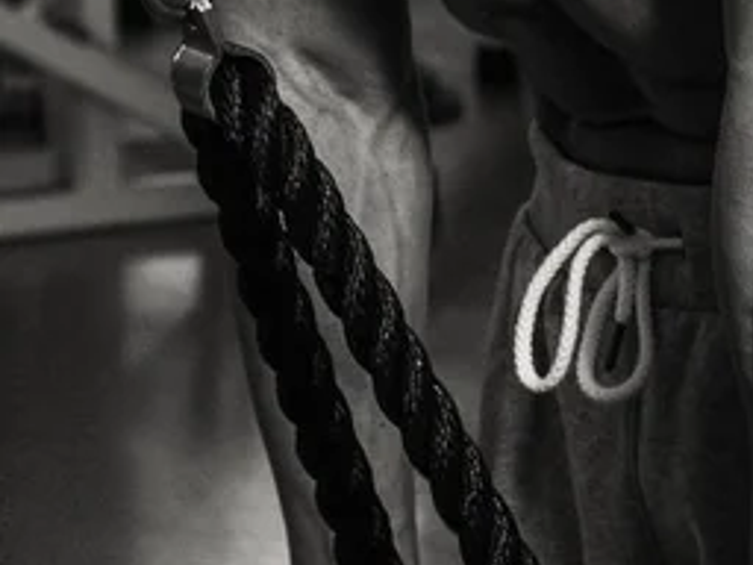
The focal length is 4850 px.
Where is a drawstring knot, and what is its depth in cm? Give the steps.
Pixel: (601, 307)
Edges: (548, 392), (627, 225)
Size in the image = sqrt((627 - 548)^2 + (392 - 225)^2) = 185 px
True size ≈ 8.3 cm
Depth = focal length * true size / size in the image = 4850 * 8.3 / 185 = 217.6 cm
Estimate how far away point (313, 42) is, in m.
2.262
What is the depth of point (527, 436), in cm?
229.5
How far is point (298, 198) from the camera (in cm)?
204.7
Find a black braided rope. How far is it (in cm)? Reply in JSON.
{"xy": [425, 416], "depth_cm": 209.7}
